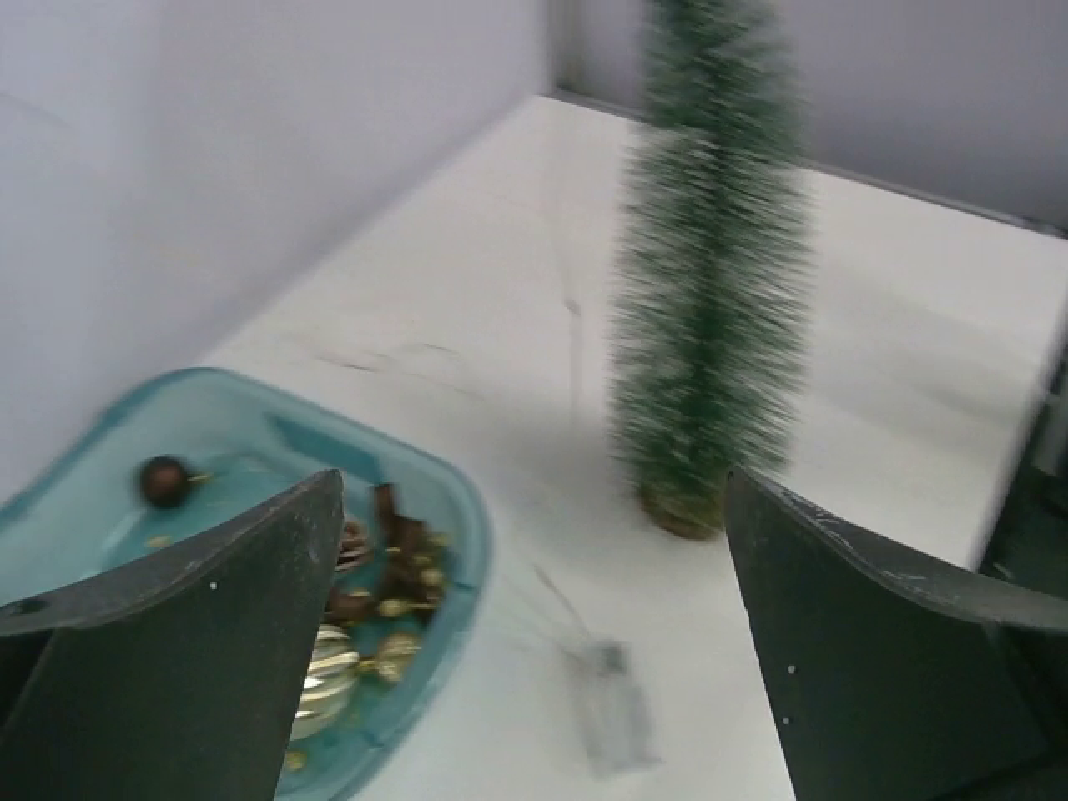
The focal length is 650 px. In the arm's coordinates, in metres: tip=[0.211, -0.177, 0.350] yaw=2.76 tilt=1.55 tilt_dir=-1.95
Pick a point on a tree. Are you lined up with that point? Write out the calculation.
Tree: pixel (710, 301)
Where the gripper would land if lowered straight down: (602, 760)
Error right in the image ≈ 0.083 m
Error up in the image ≈ 0.198 m
Image right, in the arm's axes = (cos(yaw), sin(yaw)) = (cos(2.76), sin(2.76)) = (-0.928, 0.372)
Image up, in the arm's axes = (-sin(yaw), cos(yaw)) = (-0.372, -0.928)
Move = error right · image right + error up · image up = 0.083 · (-0.928, 0.372) + 0.198 · (-0.372, -0.928) = (-0.151, -0.153) m
New position = tip + move = (0.211, -0.177) + (-0.151, -0.153) = (0.060, -0.330) m
Length of the move = √((-0.151)² + (-0.153)²) = 0.215 m
Lined up (within 0.02 m)? 0.215 ≥ 0.02, so no
